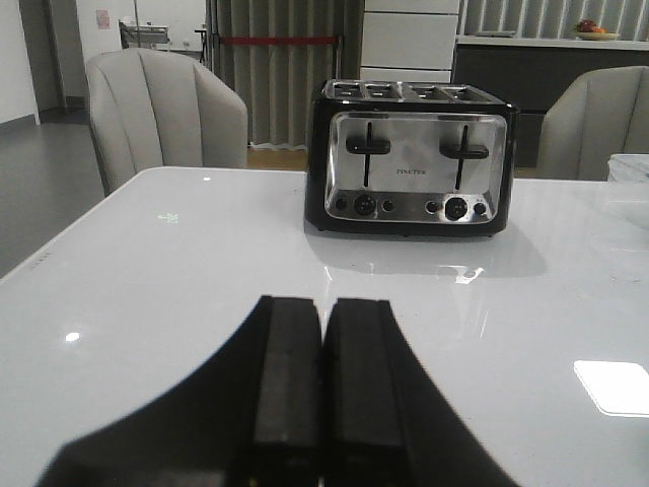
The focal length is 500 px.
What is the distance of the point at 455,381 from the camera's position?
1.287ft

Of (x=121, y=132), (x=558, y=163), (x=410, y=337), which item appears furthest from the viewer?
(x=558, y=163)

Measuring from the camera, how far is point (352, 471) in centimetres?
6.9

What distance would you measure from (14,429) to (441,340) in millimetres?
332

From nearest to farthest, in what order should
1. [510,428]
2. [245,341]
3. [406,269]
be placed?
[245,341] < [510,428] < [406,269]

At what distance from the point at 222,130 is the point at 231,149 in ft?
0.23

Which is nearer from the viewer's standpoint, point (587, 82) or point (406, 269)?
point (406, 269)

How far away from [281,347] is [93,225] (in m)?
0.65

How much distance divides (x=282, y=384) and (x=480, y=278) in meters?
0.51

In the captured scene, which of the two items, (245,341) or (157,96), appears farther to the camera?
(157,96)

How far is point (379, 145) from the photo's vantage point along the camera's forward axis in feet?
1.99

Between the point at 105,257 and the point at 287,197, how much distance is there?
0.991ft

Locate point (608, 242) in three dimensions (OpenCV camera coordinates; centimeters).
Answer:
(37.6, 2.9, 66.6)

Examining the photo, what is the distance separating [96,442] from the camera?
0.06 metres

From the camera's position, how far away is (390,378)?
8.6cm

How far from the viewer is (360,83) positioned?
0.78m

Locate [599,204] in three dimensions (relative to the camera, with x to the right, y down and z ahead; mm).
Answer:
(444, -27, 811)

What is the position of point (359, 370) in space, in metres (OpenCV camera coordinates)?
(0.006, 0.026, 0.087)

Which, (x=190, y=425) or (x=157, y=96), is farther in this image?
(x=157, y=96)

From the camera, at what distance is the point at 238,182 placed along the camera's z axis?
0.86m

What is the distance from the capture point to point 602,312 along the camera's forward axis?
1.628ft

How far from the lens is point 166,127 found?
5.082ft

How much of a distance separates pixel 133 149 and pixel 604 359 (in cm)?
132.7
